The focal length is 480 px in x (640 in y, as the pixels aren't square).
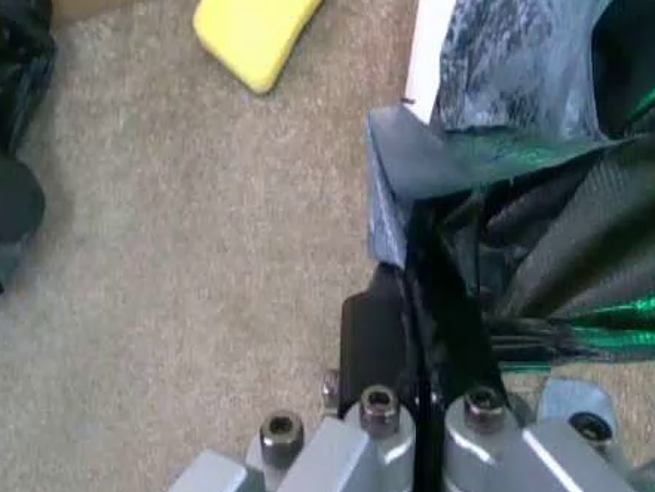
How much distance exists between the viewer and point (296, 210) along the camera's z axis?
0.369 metres

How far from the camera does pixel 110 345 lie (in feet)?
1.142

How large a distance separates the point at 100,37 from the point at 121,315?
167mm

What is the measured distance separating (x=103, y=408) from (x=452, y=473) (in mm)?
314

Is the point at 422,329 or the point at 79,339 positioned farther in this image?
the point at 79,339

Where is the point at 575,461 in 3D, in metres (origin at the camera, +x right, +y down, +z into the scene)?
(0.038, 0.024, 0.069)

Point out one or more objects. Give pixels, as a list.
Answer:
- garbage bag [599,173]

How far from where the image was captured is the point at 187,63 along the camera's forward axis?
1.277ft

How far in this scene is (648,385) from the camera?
348mm

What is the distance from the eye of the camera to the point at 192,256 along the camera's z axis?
36.1 centimetres

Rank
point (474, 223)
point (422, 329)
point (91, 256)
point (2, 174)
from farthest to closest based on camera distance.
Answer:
point (91, 256)
point (2, 174)
point (474, 223)
point (422, 329)

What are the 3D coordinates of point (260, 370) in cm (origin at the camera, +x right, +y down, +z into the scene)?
(-4.7, 6.8, 34.6)

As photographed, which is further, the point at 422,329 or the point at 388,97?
the point at 388,97

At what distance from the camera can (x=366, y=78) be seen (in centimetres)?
39.1

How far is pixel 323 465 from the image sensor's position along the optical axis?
7.4 centimetres

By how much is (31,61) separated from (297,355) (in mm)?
246

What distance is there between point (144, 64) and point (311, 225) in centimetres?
16.2

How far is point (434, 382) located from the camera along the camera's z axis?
9.6 cm
